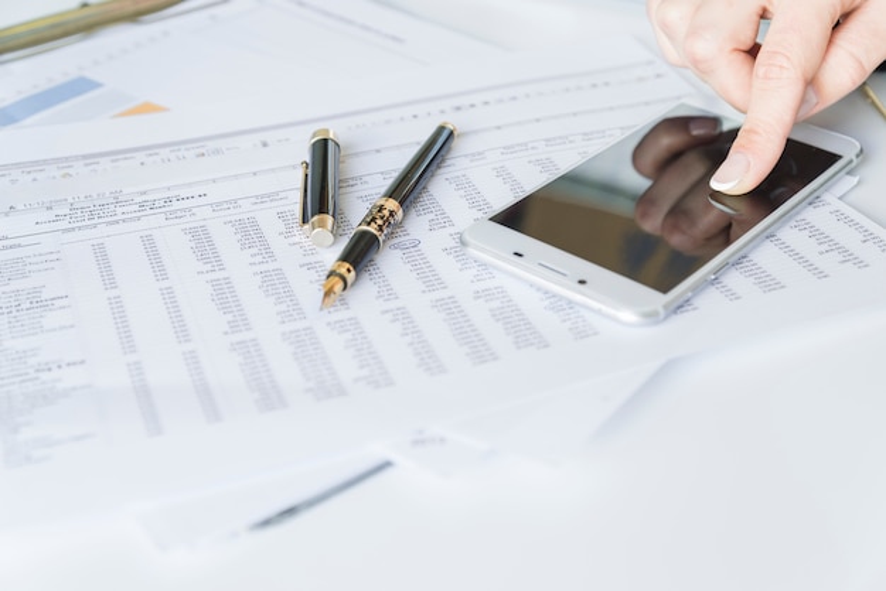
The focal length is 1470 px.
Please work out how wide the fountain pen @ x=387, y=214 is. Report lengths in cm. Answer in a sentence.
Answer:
The estimated width of the fountain pen @ x=387, y=214 is 1.1 cm.
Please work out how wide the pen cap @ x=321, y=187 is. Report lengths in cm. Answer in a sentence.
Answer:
The estimated width of the pen cap @ x=321, y=187 is 1.2 cm.
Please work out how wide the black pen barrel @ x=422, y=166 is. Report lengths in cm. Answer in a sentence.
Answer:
The estimated width of the black pen barrel @ x=422, y=166 is 1.0 cm.
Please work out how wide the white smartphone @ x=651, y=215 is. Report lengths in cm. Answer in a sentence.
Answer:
The estimated width of the white smartphone @ x=651, y=215 is 6.3 cm.
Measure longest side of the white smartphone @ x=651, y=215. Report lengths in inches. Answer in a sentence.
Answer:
A ruler laid along the white smartphone @ x=651, y=215 would read about 5.7 in.
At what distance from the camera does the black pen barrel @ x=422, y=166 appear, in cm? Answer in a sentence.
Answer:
Relative to the camera, the black pen barrel @ x=422, y=166 sits at a depth of 56.4 cm.
